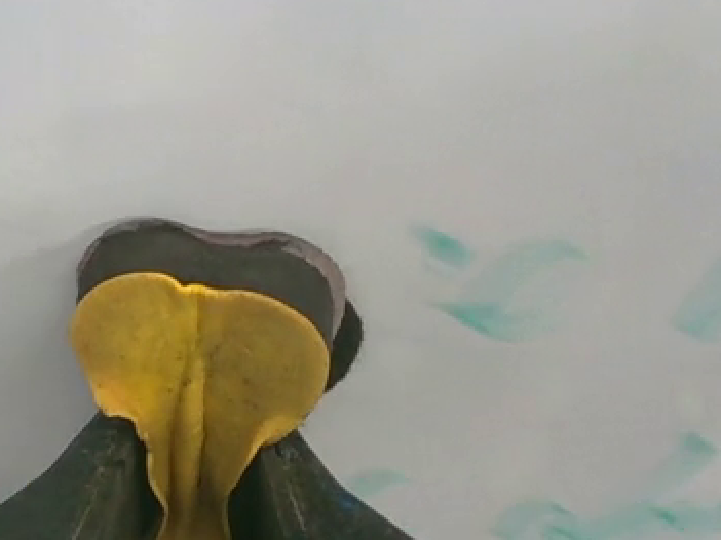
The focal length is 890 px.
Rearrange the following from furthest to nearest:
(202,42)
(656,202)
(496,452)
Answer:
1. (496,452)
2. (656,202)
3. (202,42)

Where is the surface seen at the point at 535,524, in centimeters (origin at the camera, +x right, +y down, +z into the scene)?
(3.5, 5.2, 18.6)

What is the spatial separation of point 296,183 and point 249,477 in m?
0.042

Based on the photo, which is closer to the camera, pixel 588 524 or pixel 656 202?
pixel 656 202

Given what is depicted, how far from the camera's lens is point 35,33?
11.5 cm

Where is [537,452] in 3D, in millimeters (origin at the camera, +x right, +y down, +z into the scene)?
(32, 34, 171)

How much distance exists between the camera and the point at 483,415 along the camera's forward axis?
0.162 metres

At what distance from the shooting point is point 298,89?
120 mm

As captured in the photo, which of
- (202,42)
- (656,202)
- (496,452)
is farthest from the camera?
(496,452)

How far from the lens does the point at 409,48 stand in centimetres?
11.9

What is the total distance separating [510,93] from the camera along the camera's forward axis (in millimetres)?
125

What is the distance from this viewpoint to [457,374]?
15.5 centimetres

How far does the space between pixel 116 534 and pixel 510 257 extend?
72 mm

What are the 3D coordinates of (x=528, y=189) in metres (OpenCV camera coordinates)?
(0.023, -0.011, 0.134)

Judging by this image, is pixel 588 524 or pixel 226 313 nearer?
pixel 226 313

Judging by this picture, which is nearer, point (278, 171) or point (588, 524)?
point (278, 171)

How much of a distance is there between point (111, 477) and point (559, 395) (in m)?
0.085

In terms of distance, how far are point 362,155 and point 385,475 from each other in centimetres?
7.3

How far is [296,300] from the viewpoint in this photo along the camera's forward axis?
0.399 ft

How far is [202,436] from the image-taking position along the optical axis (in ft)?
0.395

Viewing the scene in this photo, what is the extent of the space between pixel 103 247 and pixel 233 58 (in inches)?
1.31

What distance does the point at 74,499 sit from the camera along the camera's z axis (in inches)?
3.82

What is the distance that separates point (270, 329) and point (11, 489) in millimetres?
80
